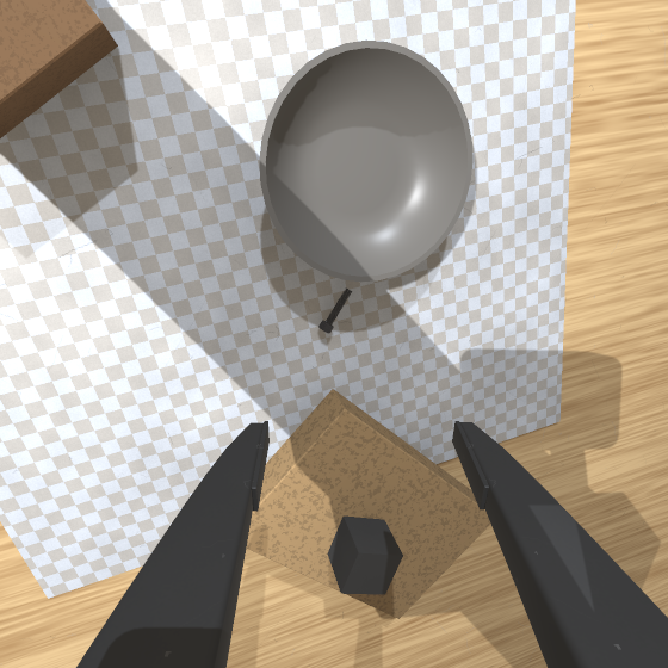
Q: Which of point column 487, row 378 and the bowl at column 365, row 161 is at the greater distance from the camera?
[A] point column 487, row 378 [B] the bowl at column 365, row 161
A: [A]
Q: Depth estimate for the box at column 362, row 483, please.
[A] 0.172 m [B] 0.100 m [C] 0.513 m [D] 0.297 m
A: [D]
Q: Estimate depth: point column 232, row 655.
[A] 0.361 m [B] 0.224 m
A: [A]
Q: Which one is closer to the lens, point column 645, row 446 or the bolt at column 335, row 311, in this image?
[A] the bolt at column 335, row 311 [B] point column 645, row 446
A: [A]
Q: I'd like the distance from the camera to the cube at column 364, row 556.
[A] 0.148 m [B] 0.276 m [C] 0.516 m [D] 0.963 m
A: [B]
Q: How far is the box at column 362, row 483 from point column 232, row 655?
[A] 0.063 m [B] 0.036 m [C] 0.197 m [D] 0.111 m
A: [C]
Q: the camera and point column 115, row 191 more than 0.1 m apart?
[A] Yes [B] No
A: [A]
